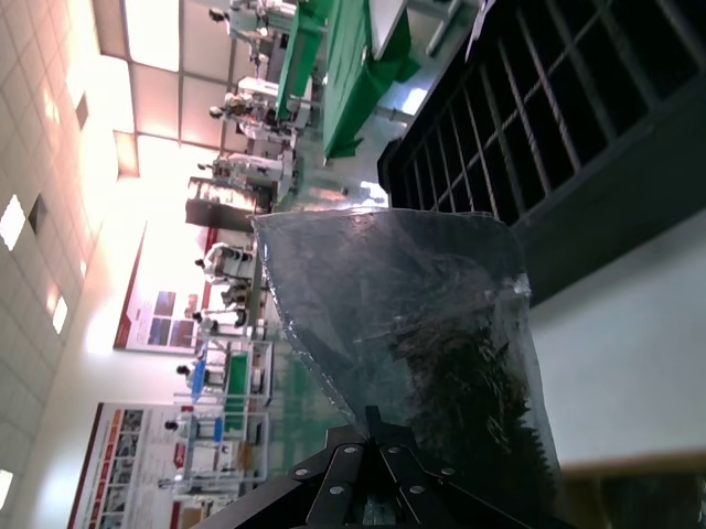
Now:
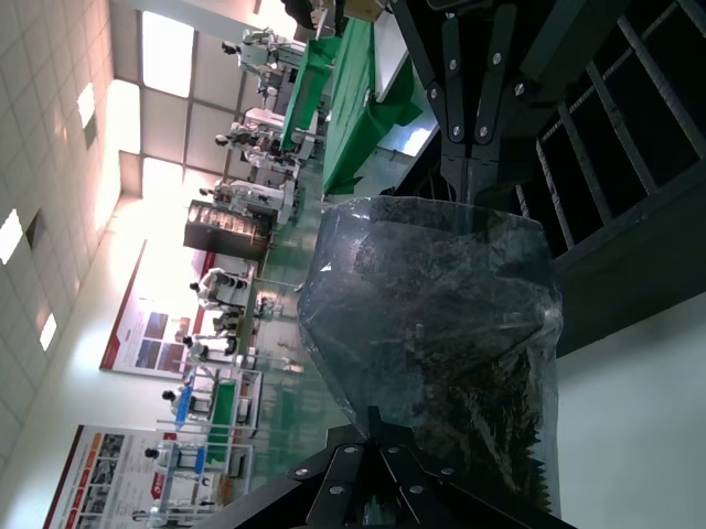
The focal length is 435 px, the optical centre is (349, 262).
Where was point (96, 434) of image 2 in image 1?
[116, 411]
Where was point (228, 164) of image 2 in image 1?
[224, 137]
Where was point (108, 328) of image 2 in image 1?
[118, 309]
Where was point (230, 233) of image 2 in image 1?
[230, 207]
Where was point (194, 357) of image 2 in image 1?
[205, 332]
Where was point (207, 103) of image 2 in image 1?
[198, 75]
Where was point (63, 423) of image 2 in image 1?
[83, 402]
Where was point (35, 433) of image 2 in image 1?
[58, 412]
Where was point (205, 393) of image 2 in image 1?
[218, 366]
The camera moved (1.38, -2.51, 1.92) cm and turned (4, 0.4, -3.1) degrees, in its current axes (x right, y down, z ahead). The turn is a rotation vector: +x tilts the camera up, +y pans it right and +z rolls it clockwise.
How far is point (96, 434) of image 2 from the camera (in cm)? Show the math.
Match in image 1: (116, 411)
Lens distortion: small
With the camera's turn undone = (116, 411) rotated by (-4, -0.4, 3.1) degrees = (97, 433)
Parallax in x = 97 - 96 = 1 px, too small to triangulate
Estimated depth ≈ 637.2 cm
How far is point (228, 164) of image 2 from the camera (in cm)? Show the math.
Match in image 1: (224, 137)
Lens distortion: small
With the camera's turn undone = (224, 137) rotated by (-4, -0.4, 3.1) degrees = (229, 163)
Parallax in x = 229 - 228 = 1 px, too small to triangulate
Estimated depth ≈ 805.5 cm
